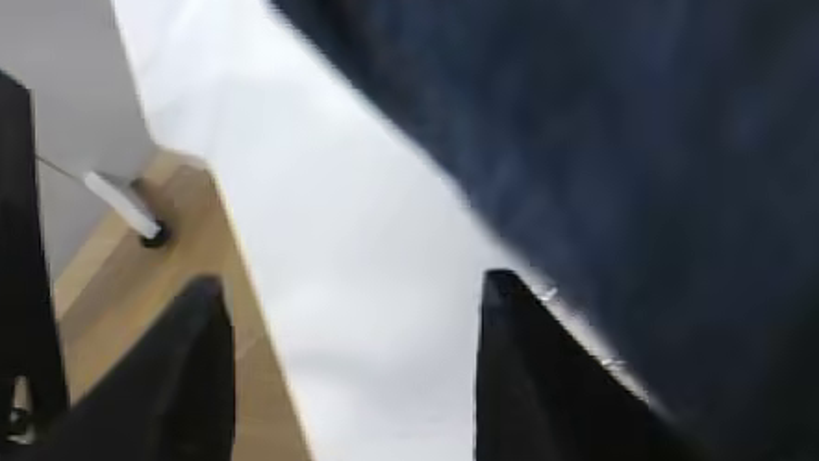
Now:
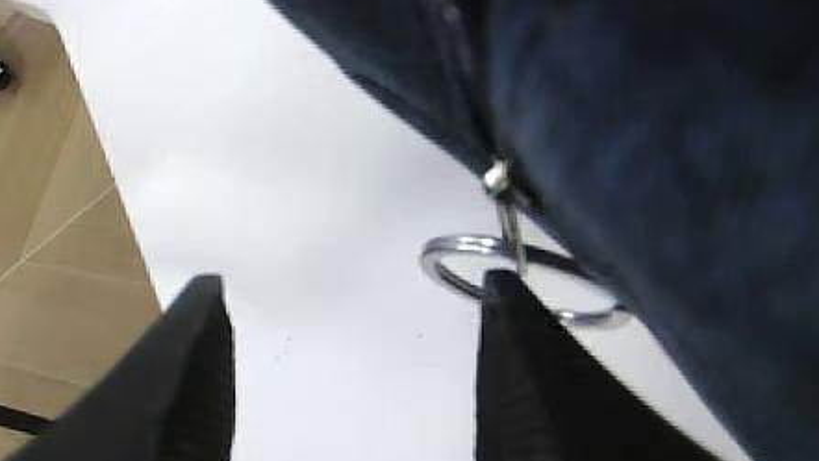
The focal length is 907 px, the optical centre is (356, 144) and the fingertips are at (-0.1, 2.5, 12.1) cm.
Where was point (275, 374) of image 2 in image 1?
[380, 457]
